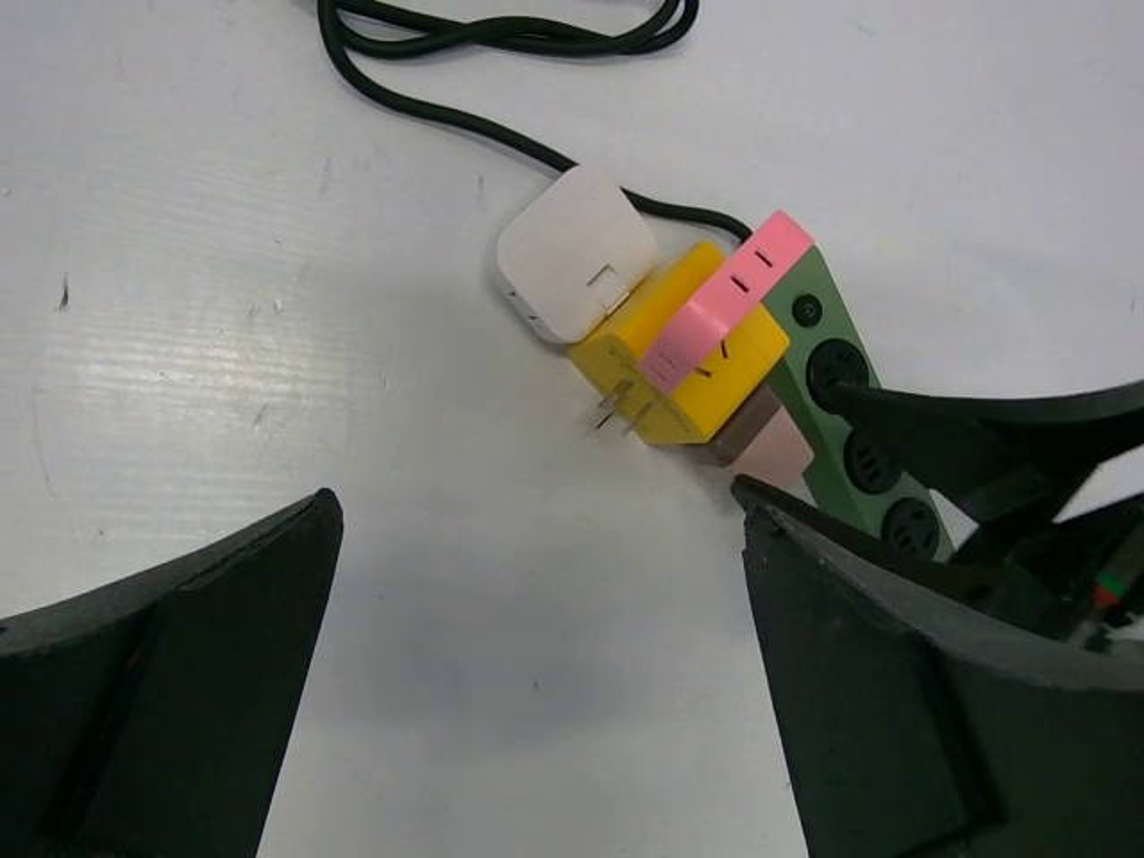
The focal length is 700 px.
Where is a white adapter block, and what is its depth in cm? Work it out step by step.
Pixel: (578, 249)
Edges: (516, 309), (630, 203)
Size in the image = sqrt((630 - 516)^2 + (309 - 203)^2) = 156 px
True size: about 6.7 cm
Distance from the camera = focal length * true size / size in the image = 700 * 6.7 / 156 = 30.1 cm
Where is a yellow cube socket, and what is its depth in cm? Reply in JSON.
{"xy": [698, 410], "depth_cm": 27.5}
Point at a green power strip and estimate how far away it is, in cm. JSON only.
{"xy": [860, 487], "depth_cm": 33.8}
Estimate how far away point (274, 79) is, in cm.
28.1
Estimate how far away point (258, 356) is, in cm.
27.6
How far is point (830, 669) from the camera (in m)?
0.100
